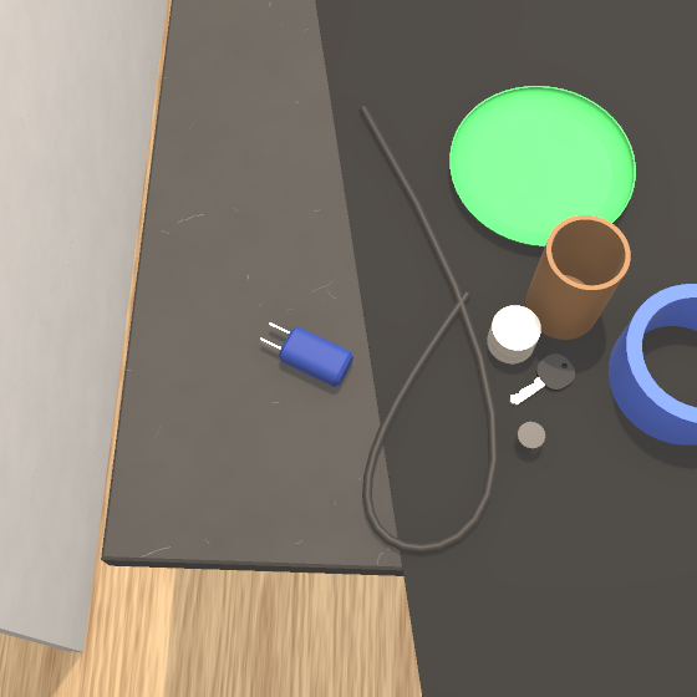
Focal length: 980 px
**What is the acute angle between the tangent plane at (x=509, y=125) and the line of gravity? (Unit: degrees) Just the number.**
90

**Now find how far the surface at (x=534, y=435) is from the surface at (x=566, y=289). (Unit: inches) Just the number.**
3.9

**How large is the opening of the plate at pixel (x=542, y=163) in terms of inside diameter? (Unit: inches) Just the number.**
5.2

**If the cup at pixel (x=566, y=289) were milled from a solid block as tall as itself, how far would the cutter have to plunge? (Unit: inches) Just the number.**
3.1

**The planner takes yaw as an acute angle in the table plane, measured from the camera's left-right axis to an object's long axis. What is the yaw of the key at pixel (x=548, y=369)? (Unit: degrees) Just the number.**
34

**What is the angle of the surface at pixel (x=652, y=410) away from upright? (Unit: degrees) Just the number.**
1

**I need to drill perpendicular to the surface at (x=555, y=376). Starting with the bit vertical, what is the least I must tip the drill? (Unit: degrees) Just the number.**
0

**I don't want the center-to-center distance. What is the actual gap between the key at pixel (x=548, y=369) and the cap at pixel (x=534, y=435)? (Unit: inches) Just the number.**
0.7

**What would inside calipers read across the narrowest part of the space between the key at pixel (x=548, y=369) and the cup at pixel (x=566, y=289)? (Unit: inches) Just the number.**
0.5

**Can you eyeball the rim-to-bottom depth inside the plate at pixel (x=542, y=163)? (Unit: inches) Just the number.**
0.4

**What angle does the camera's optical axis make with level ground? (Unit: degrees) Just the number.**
69

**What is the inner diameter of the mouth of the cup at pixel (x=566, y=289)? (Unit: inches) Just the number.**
1.8

